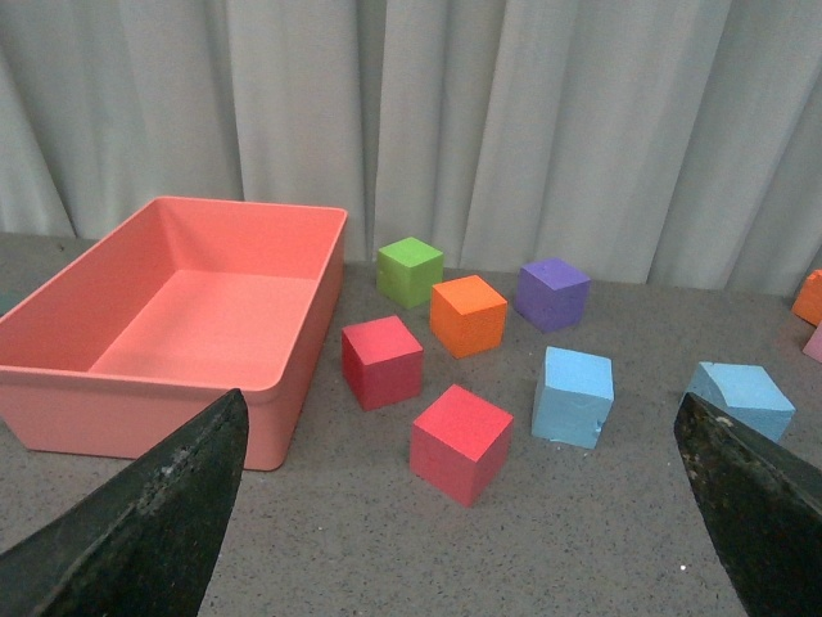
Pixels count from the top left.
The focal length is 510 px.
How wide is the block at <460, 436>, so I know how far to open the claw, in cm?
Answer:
8.1 cm
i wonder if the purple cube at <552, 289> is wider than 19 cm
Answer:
nope
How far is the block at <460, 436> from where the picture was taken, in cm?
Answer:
39.4 cm
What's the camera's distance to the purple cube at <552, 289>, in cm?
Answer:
58.2 cm
